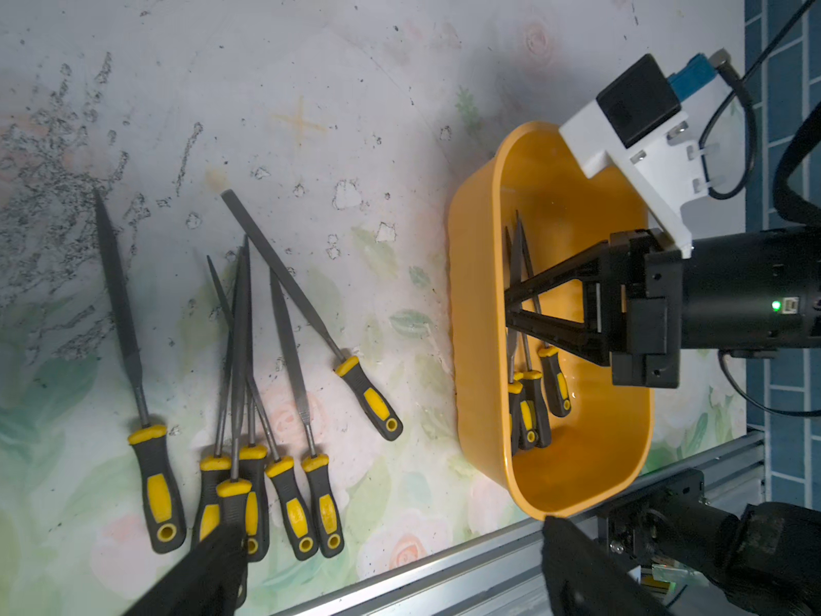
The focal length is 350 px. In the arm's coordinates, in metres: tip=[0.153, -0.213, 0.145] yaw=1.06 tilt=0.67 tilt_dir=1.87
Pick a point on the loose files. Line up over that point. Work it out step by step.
Loose files: pixel (252, 426)
Going straight down, the gripper lands at: (289, 409)
Gap right in the image ≈ -0.022 m
Gap up in the image ≈ -0.006 m
Image right, in the arm's axes = (cos(yaw), sin(yaw)) = (cos(1.06), sin(1.06)) = (0.489, 0.872)
Image up, in the arm's axes = (-sin(yaw), cos(yaw)) = (-0.872, 0.489)
Move = gap right × image right + gap up × image up = -0.022 × (0.489, 0.872) + (-0.006) × (-0.872, 0.489) = (-0.006, -0.022) m
Target = tip + move = (0.153, -0.213) + (-0.006, -0.022) = (0.147, -0.235) m
Length of the move = √((-0.006)² + (-0.022)²) = 0.023 m
Already lined up (within 0.02 m)? 0.023 ≥ 0.02, so no
